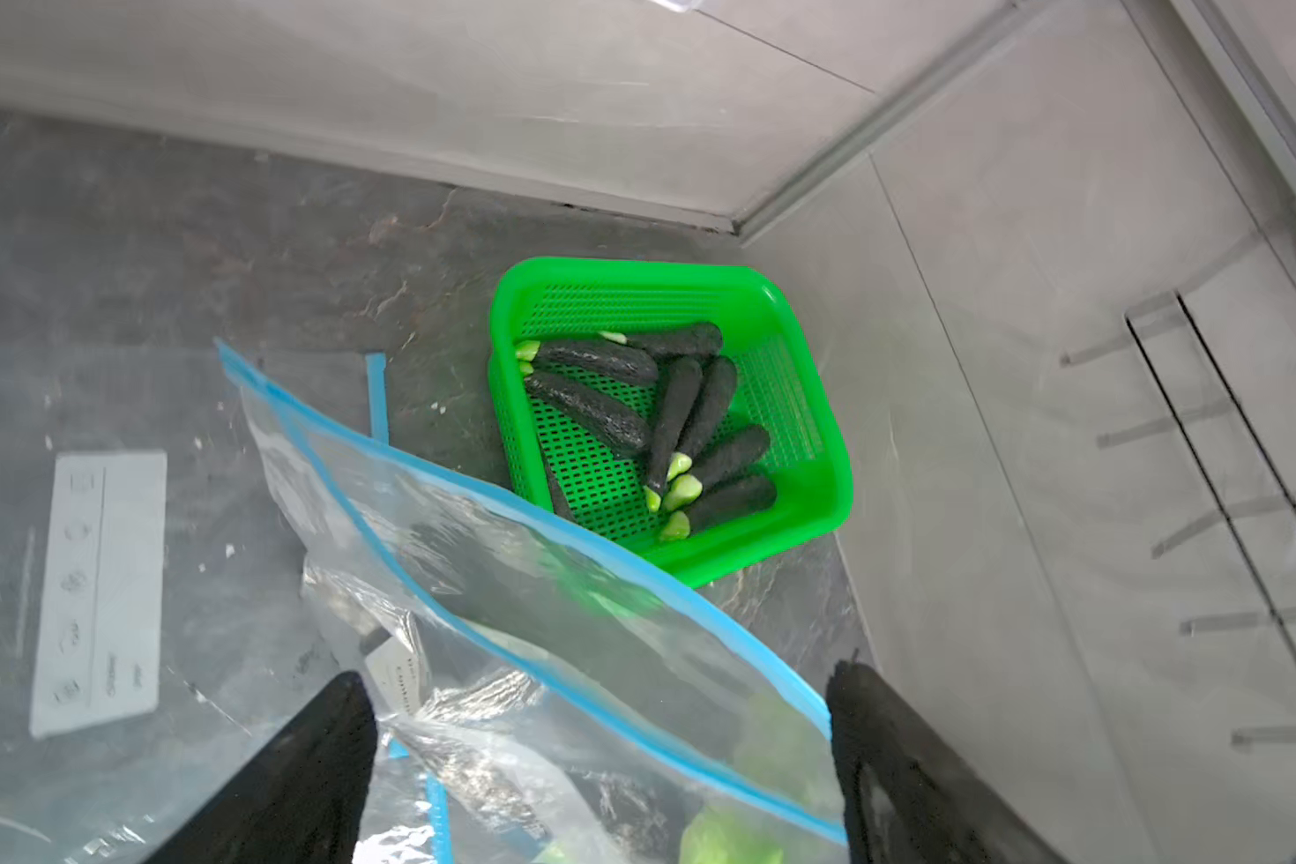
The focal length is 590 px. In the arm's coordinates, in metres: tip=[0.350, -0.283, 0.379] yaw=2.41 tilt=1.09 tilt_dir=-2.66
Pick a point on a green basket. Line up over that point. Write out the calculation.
Green basket: pixel (556, 295)
Spot straight below the gripper: (272, 724)
Offset right in the picture ≈ 0.133 m
Offset up in the picture ≈ 0.297 m
Picture right, in the arm's axes = (cos(yaw), sin(yaw)) = (cos(2.41), sin(2.41)) = (-0.744, 0.668)
Picture up, in the arm's axes = (-sin(yaw), cos(yaw)) = (-0.668, -0.744)
Move = offset right · picture right + offset up · picture up = 0.133 · (-0.744, 0.668) + 0.297 · (-0.668, -0.744) = (-0.297, -0.132) m
Target = tip + move = (0.350, -0.283) + (-0.297, -0.132) = (0.053, -0.415) m
Distance to move = √((-0.297)² + (-0.132)²) = 0.325 m
Already lined up (within 0.02 m)? 0.325 ≥ 0.02, so no
